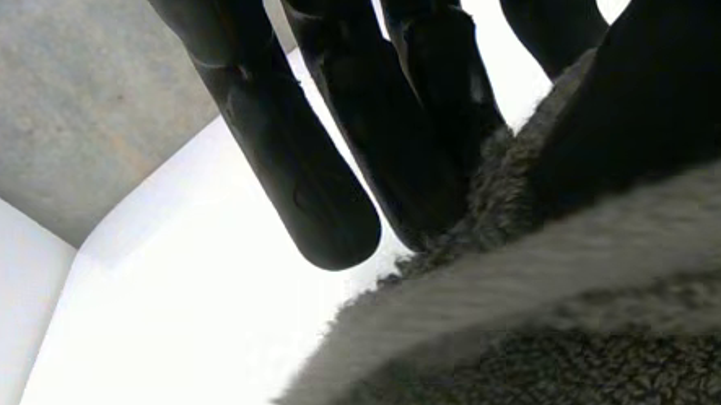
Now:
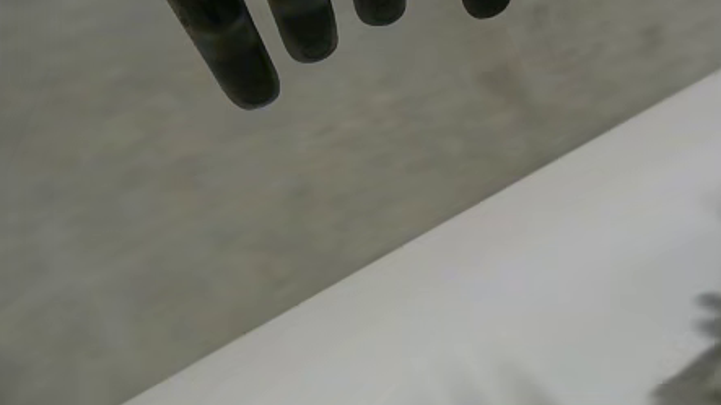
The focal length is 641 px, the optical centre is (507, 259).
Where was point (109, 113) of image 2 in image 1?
out of view
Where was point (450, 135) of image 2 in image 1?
out of view
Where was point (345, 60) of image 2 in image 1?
out of view
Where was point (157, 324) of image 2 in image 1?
[175, 56]
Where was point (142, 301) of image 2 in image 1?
[148, 26]
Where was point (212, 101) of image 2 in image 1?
out of view
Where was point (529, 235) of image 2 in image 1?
out of view
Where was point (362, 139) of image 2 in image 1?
out of view
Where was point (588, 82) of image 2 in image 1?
out of view
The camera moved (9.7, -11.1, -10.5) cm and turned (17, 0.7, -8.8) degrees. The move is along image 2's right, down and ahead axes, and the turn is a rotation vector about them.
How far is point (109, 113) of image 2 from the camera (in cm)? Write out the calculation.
Match in image 1: out of view, so can't triangulate
Depth by eye: about 57.0 cm
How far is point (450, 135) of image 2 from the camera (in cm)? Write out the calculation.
Match in image 1: out of view, so can't triangulate
Depth by eye: about 67.7 cm
